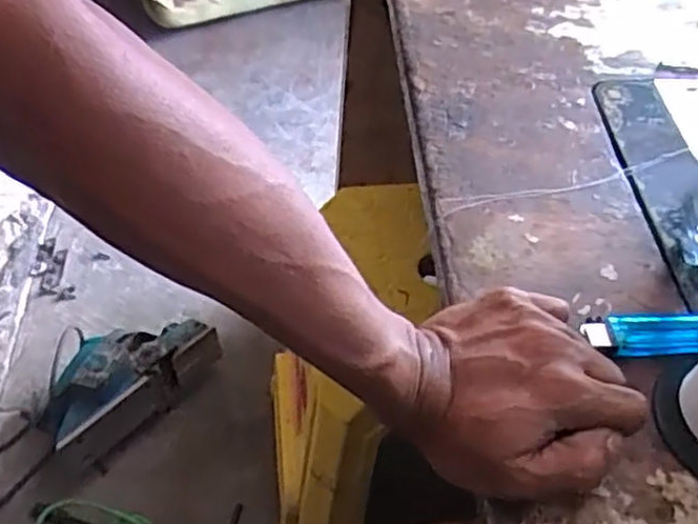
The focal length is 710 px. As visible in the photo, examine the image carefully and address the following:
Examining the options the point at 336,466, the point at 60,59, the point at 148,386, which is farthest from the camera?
the point at 148,386

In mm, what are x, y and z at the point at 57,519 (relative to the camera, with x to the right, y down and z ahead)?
(-399, 350, 1026)

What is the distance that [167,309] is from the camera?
4.113ft

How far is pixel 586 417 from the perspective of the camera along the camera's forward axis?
13.40 inches

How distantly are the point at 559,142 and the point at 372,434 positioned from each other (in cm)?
32.7

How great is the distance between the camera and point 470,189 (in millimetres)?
479

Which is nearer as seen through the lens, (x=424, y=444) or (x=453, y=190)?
(x=424, y=444)

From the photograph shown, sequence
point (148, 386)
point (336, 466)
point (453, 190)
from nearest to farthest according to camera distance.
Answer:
point (453, 190) < point (336, 466) < point (148, 386)

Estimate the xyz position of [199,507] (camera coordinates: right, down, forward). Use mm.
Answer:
(-210, 345, 1046)

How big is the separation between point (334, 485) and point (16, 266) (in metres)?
0.809

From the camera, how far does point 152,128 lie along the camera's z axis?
235mm

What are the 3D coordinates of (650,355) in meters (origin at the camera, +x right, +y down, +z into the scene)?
(0.177, 0.054, 0.410)

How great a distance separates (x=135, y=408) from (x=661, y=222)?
835 millimetres

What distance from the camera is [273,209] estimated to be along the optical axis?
277mm

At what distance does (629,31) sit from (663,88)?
0.076 m

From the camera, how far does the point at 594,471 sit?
334 mm

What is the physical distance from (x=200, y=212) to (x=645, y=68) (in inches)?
18.94

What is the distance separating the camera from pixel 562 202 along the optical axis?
0.481 meters

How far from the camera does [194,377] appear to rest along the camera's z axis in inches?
45.35

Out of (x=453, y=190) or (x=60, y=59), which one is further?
(x=453, y=190)

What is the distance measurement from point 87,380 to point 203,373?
19.2cm

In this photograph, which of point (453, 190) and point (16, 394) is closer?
point (453, 190)

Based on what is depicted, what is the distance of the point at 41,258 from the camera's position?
1.299m
